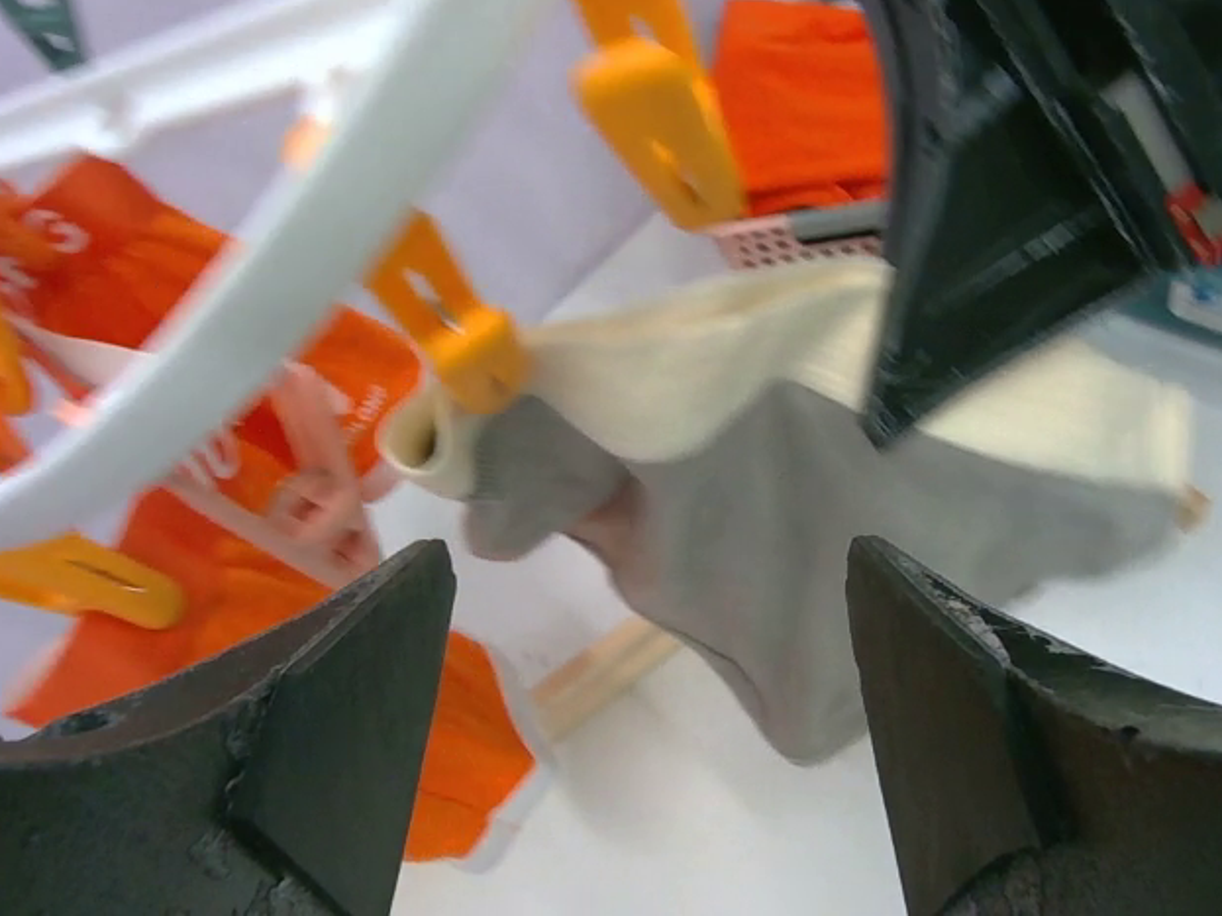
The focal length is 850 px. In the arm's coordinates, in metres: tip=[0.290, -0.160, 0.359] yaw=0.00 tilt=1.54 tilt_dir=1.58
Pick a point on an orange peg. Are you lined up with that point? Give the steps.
Orange peg: at (452, 332)
Spot straight below the gripper: (920, 892)
Offset right in the image ≈ -0.029 m
Offset up in the image ≈ 0.041 m
Image right, in the arm's axes = (cos(yaw), sin(yaw)) = (cos(0.00), sin(0.00)) = (1.000, 0.000)
Image up, in the arm's axes = (-sin(yaw), cos(yaw)) = (0.000, 1.000)
Move = offset right · image right + offset up · image up = -0.029 · (1.000, 0.000) + 0.041 · (0.000, 1.000) = (-0.029, 0.041) m
Goal = tip + move = (0.290, -0.160) + (-0.029, 0.041) = (0.261, -0.119) m
Length of the move = √((-0.029)² + 0.041²) = 0.050 m
Lined up (within 0.02 m)? 0.050 ≥ 0.02, so no
